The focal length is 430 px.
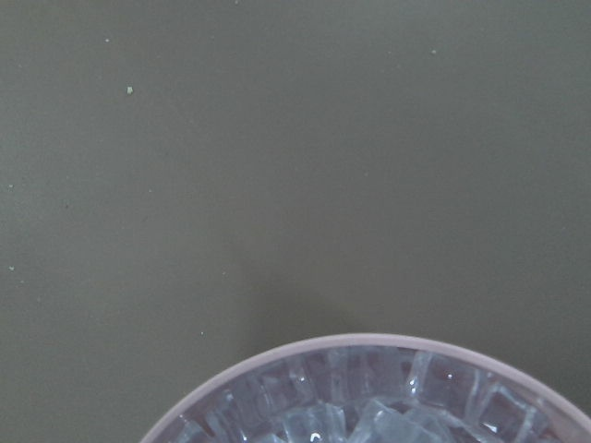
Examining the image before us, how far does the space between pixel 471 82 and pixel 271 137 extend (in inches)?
4.49

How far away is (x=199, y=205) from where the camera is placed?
0.245 meters

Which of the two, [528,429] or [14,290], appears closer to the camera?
[528,429]

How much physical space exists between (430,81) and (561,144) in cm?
7.8

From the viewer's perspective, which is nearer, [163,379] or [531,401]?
[531,401]

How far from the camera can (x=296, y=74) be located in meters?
0.245

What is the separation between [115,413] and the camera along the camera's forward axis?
0.791 feet

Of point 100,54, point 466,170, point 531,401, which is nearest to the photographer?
point 531,401

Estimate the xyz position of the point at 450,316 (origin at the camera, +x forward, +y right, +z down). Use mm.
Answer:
(230, 83, 49)

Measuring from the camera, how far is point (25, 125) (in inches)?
10.07

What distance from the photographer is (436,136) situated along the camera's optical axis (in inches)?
9.30

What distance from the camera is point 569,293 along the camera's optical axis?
0.741 feet

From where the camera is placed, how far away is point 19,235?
25.2 centimetres

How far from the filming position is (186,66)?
250 millimetres

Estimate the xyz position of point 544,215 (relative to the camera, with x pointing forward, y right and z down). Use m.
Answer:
(0.229, 0.133, -0.005)

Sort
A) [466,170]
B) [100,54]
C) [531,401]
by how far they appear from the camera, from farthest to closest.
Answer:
[100,54] > [466,170] > [531,401]

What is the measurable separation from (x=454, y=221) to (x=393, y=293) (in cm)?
5.2

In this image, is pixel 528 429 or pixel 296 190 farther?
pixel 296 190

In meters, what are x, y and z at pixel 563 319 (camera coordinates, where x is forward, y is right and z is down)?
(0.225, 0.141, 0.050)

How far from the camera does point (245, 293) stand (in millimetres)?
239

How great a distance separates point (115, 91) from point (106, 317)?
132mm

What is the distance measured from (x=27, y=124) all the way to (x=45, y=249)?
0.076 meters

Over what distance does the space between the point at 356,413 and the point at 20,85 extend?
0.861 feet
